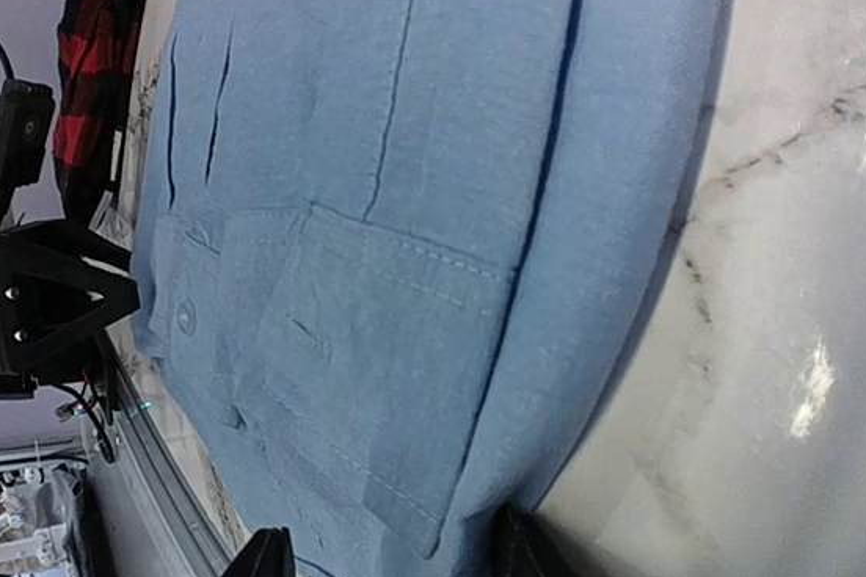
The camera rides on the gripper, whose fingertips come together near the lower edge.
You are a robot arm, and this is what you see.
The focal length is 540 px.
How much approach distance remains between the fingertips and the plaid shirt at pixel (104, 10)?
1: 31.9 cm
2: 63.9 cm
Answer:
1
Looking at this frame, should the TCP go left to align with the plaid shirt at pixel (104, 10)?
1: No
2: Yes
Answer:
2
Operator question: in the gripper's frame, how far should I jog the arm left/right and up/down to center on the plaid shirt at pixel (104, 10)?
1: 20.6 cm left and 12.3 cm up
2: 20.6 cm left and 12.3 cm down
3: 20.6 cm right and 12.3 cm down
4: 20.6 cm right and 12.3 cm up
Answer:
1
